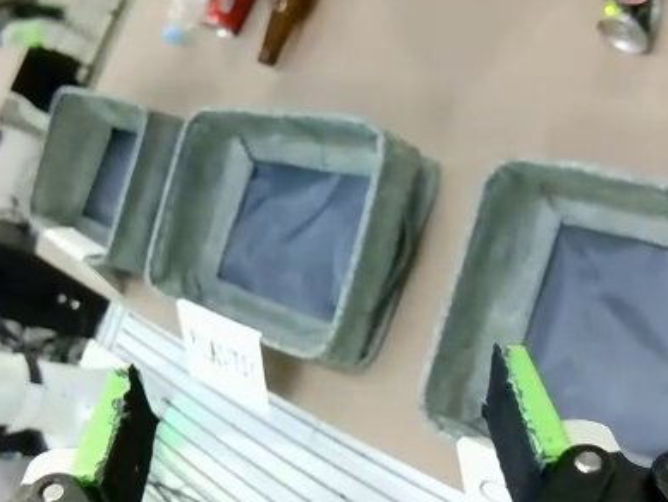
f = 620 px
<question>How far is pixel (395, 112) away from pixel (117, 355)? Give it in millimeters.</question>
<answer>676 millimeters</answer>
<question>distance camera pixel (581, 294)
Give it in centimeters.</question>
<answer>49.9 centimeters</answer>
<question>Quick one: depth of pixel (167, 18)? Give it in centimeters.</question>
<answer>92.0 centimeters</answer>
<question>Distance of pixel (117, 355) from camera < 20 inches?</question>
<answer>no</answer>
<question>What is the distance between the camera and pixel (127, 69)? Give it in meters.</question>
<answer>1.030 meters</answer>
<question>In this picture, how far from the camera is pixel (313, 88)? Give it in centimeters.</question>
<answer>74.9 centimeters</answer>
